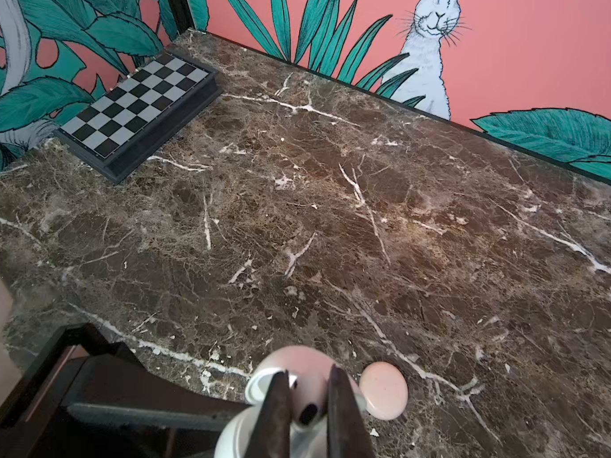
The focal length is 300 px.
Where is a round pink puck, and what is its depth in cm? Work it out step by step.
Pixel: (383, 385)
Endpoints: (364, 397), (406, 383)
Span in the image = √((406 - 364)² + (397 - 383)²) = 44 px
Physical span ≈ 4.5 cm
Distance = focal length × physical span / span in the image = 300 × 4.5 / 44 = 30.7 cm
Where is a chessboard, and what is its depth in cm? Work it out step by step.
Pixel: (149, 106)
Endpoints: (83, 160), (194, 62)
Span in the image = √((194 - 83)² + (160 - 62)²) = 148 px
Physical span ≈ 24.3 cm
Distance = focal length × physical span / span in the image = 300 × 24.3 / 148 = 49.3 cm
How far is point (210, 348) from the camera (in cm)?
34.3
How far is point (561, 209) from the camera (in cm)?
43.3
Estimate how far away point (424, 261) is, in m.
0.393
